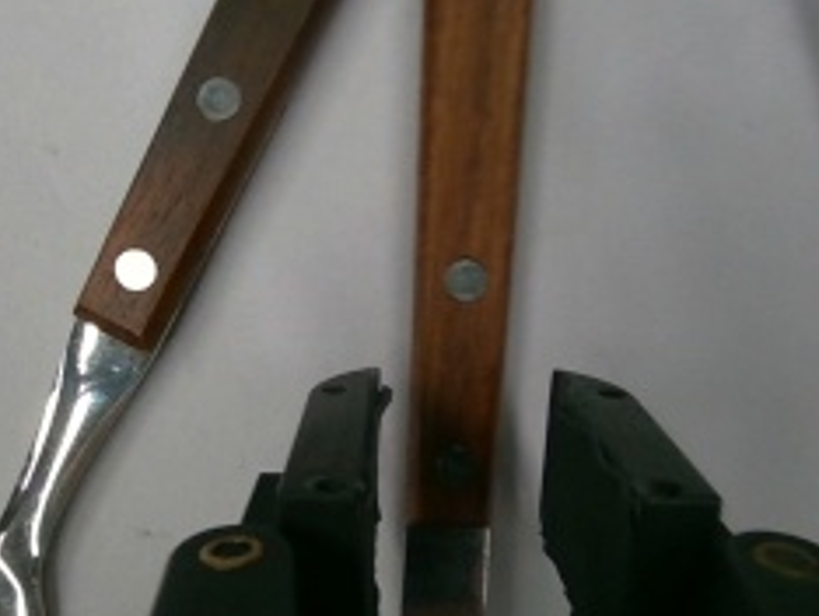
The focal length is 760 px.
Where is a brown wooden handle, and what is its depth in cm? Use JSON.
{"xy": [267, 15], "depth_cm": 10.4}
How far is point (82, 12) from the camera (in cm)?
11.3
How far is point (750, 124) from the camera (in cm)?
11.7
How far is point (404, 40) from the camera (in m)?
0.115
